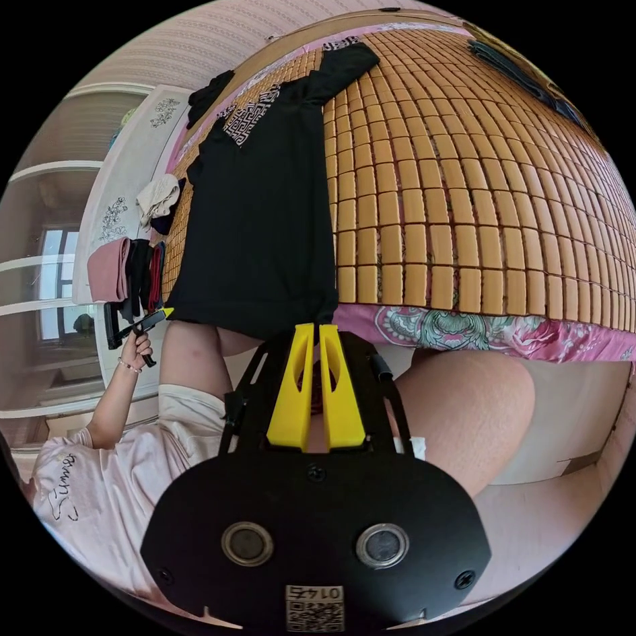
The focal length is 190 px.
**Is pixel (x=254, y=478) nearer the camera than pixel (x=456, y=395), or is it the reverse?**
Pixel (x=254, y=478) is closer to the camera.

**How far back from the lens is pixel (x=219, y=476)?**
Approximately 3.9cm.

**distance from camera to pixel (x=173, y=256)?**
Estimated at 54.0cm.

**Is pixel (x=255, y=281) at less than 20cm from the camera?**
nope

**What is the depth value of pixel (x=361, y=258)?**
Estimated at 19.3cm.

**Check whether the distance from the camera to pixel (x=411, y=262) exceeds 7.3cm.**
yep

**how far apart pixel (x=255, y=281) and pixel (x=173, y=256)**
roughly 53.0cm

